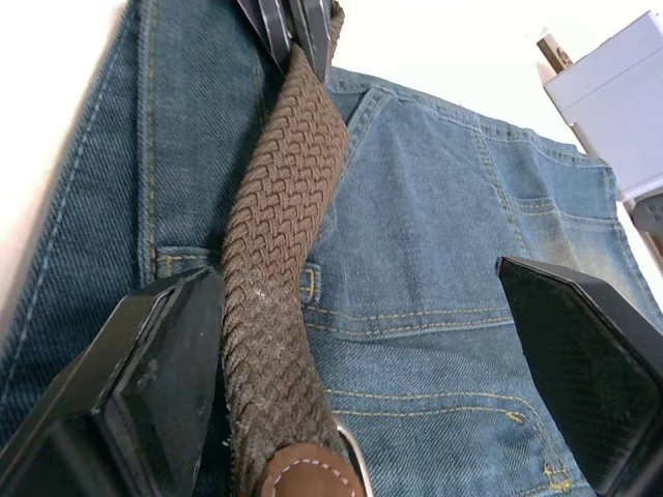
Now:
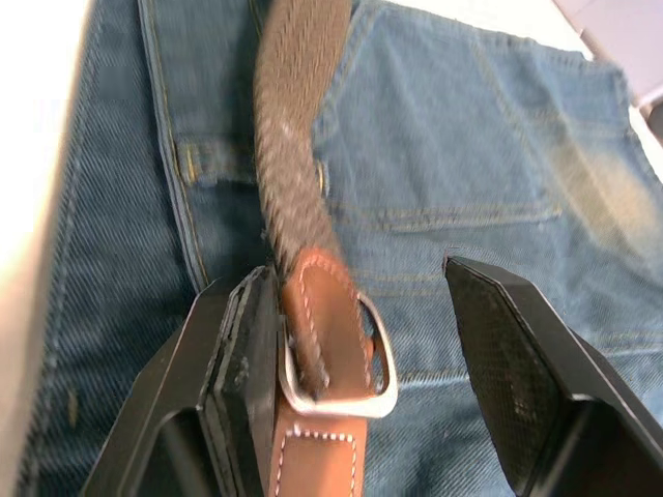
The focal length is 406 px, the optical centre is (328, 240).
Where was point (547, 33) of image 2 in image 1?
[542, 122]
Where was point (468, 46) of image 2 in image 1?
[470, 134]
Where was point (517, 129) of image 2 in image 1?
[512, 223]
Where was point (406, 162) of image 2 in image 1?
[403, 258]
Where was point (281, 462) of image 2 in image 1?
out of view
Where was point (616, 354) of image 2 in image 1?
hidden
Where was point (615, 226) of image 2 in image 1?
hidden
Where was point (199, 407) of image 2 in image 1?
on the gripper
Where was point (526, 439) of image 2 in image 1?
on the gripper
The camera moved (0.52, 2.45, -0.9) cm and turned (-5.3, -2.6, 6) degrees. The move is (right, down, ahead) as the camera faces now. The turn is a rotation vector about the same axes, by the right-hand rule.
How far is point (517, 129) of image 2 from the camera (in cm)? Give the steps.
In image 1: (512, 223)
Lens distortion: small
With the camera's turn undone = (512, 223) rotated by (5.3, 2.6, -6) degrees = (532, 164)
Parallax in y = 164 − 129 = 35 px
Pixels from centre = 164 − 240 = -76 px
Depth = (focal length × move down − pixels from centre × move ahead) ÷ parallax = (406 × 2.45 − (-76) × (-0.9)) ÷ 35 = (994.7 − 68.4) ÷ 35 = 926.3 ÷ 35 = 26.5 cm
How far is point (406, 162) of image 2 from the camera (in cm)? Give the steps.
In image 1: (403, 258)
Lens distortion: small
With the camera's turn undone = (403, 258) rotated by (5.3, 2.6, -6) degrees = (422, 211)
Parallax in y = 211 − 162 = 49 px
Pixels from centre = 211 − 240 = -29 px
Depth = (focal length × move down − pixels from centre × move ahead) ÷ parallax = (406 × 2.45 − (-29) × (-0.9)) ÷ 49 = (994.7 − 26.1) ÷ 49 = 968.6 ÷ 49 = 19.8 cm
